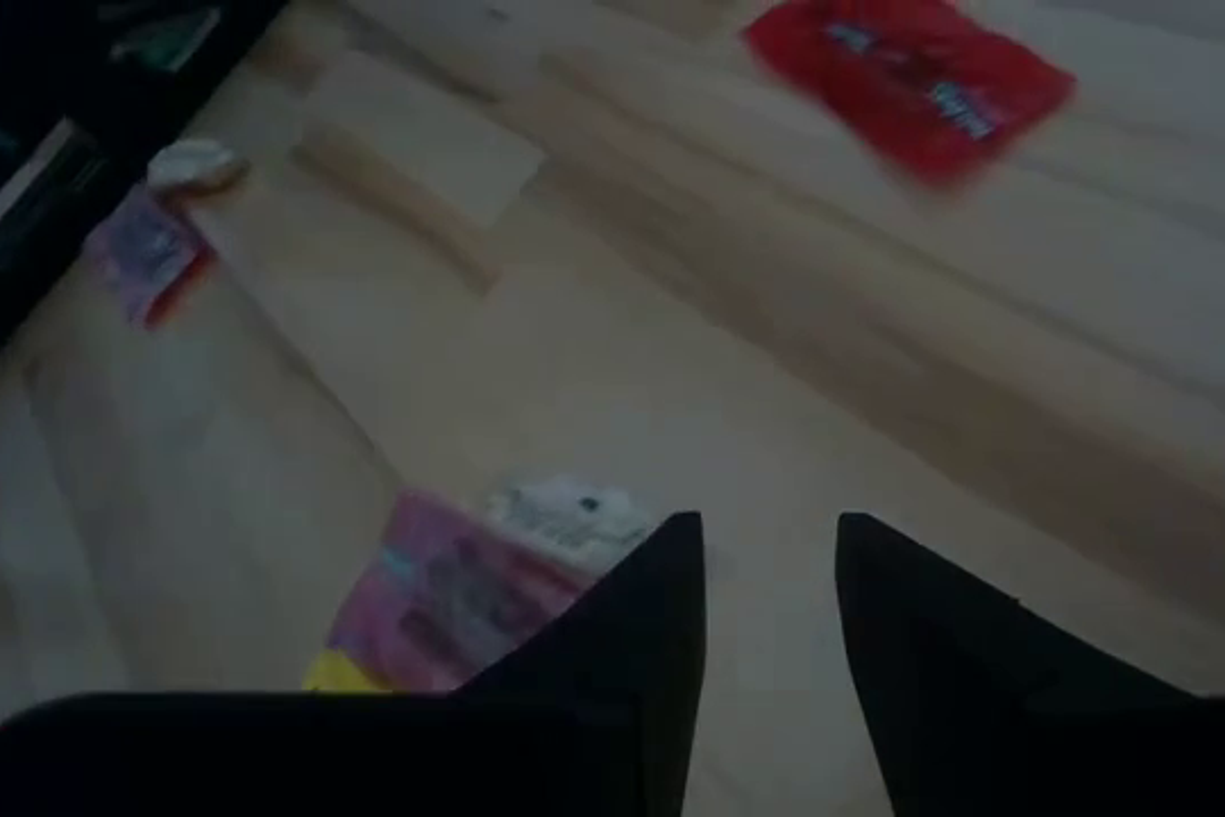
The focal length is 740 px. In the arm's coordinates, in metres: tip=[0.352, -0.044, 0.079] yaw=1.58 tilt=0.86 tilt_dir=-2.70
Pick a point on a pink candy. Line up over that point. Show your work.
Pink candy: at (459, 595)
Where the gripper would land: (909, 617)
Gap right in the picture: about -0.140 m
Gap up in the picture: about 0.013 m
Picture right, in the arm's axes = (cos(yaw), sin(yaw)) = (cos(1.58), sin(1.58)) = (-0.009, 1.000)
Picture up, in the arm's axes = (-sin(yaw), cos(yaw)) = (-1.000, -0.009)
Move = gap right * picture right + gap up * picture up = -0.140 * (-0.009, 1.000) + 0.013 * (-1.000, -0.009) = (-0.012, -0.140) m
Goal = tip + move = (0.352, -0.044) + (-0.012, -0.140) = (0.340, -0.184) m
Length of the move = sqrt((-0.012)^2 + (-0.140)^2) = 0.141 m
Already lined up (within 0.02 m)? 0.141 >= 0.02, so no
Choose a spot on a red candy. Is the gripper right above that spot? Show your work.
Red candy: at (910, 82)
Where the gripper would land: (909, 617)
Gap right in the picture: about 0.019 m
Gap up in the picture: about 0.171 m
Picture right, in the arm's axes = (cos(yaw), sin(yaw)) = (cos(1.58), sin(1.58)) = (-0.009, 1.000)
Picture up, in the arm's axes = (-sin(yaw), cos(yaw)) = (-1.000, -0.009)
Move = gap right * picture right + gap up * picture up = 0.019 * (-0.009, 1.000) + 0.171 * (-1.000, -0.009) = (-0.171, 0.017) m
Goal = tip + move = (0.352, -0.044) + (-0.171, 0.017) = (0.181, -0.027) m
Length of the move = sqrt((-0.171)^2 + 0.017^2) = 0.172 m
Lined up (within 0.02 m)? 0.172 >= 0.02, so no
